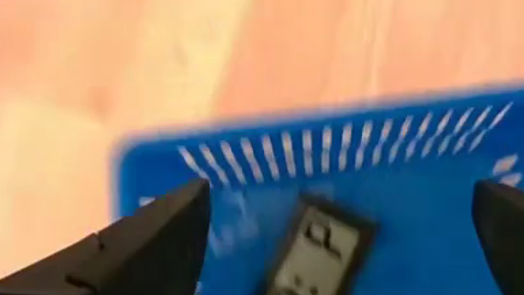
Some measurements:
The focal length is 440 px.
<question>distance from fingertips to the basket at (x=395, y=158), in metres?</question>
<answer>0.088 m.</answer>
